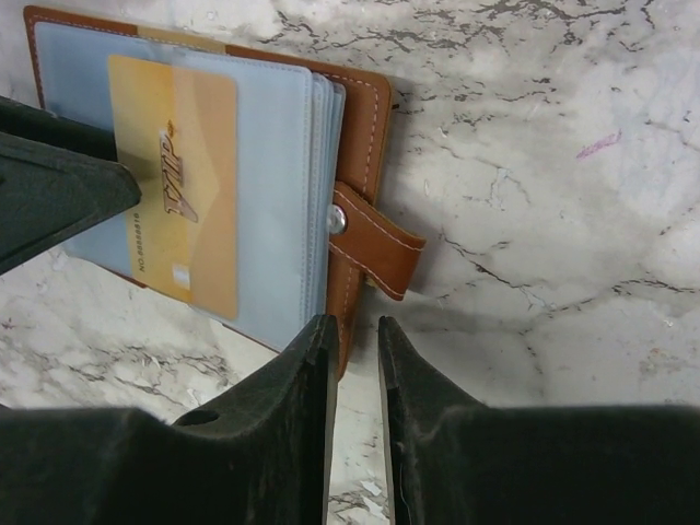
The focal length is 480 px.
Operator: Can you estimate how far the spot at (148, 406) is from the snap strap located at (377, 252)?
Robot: Somewhere around 7.0 inches.
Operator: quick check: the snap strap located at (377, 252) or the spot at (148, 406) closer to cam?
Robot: The nearer one is the snap strap located at (377, 252).
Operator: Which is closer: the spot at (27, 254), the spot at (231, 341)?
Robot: That's the spot at (27, 254).
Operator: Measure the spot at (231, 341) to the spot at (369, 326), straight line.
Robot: Straight line: 2.7 inches.
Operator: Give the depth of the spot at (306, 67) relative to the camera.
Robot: It's about 5.5 inches away.
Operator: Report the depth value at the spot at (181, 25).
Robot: It's about 6.4 inches away.
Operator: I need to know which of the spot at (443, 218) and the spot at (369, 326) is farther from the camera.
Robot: That's the spot at (369, 326).
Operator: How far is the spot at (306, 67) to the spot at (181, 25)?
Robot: I'd say 2.2 inches.
